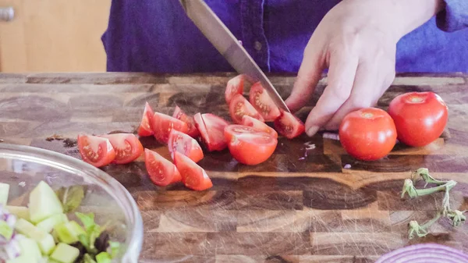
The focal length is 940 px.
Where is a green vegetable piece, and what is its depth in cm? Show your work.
Location: (44, 203)
Edges: (39, 222), (45, 183)
Size in the image = sqrt((45 - 39)^2 + (222 - 183)^2) = 39 px
Actual size: about 3.5 cm
Distance = focal length * actual size / size in the image = 940 * 3.5 / 39 = 84.4 cm
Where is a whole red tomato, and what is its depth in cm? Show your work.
Location: (419, 117)
Edges: (388, 111), (446, 122)
Size in the image = sqrt((446 - 388)^2 + (122 - 111)^2) = 59 px
Actual size: about 6.1 cm
Distance = focal length * actual size / size in the image = 940 * 6.1 / 59 = 97.2 cm
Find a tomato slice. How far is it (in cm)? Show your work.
Location: (249, 144)
Edges: (225, 134), (272, 153)
Size in the image = sqrt((272 - 225)^2 + (153 - 134)^2) = 51 px
Actual size: about 5.2 cm
Distance = focal length * actual size / size in the image = 940 * 5.2 / 51 = 95.8 cm
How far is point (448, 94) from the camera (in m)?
1.057
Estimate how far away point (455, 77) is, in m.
1.084
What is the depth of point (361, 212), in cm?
90.2
